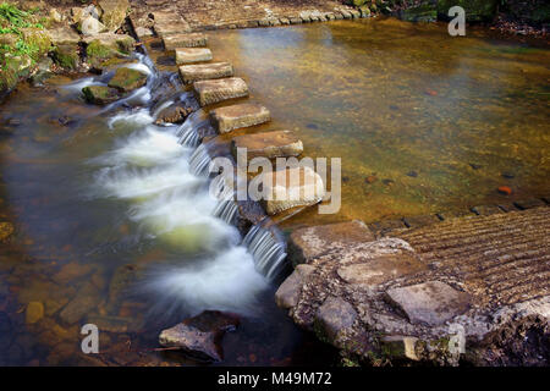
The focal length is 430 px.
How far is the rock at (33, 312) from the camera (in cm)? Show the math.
Edges: (34, 301), (34, 323)
Real size ≈ 19.4 cm
Apparent size = 323 - 301 = 22 px
Depth = focal length * real size / apparent size = 430 * 19.4 / 22 = 379.2 cm
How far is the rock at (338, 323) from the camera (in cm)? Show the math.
Edges: (349, 303), (321, 335)
Real size ≈ 28.1 cm
Apparent size = sqrt((349 - 321)^2 + (335 - 303)^2) = 43 px
Depth = focal length * real size / apparent size = 430 * 28.1 / 43 = 281.0 cm
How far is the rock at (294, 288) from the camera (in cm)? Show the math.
Edges: (305, 264), (281, 307)
Real size ≈ 36.2 cm
Apparent size = sqrt((305 - 281)^2 + (307 - 264)^2) = 49 px
Depth = focal length * real size / apparent size = 430 * 36.2 / 49 = 317.7 cm
